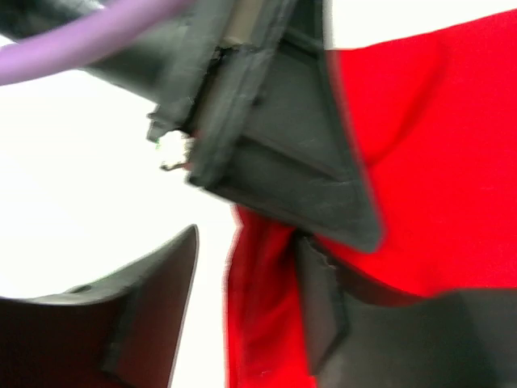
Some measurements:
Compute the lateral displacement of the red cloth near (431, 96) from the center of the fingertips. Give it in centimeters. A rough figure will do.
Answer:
10 centimeters right to line up with the red cloth near (431, 96).
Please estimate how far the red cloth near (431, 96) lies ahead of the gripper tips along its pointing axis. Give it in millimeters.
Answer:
The red cloth near (431, 96) is 67 millimeters ahead.
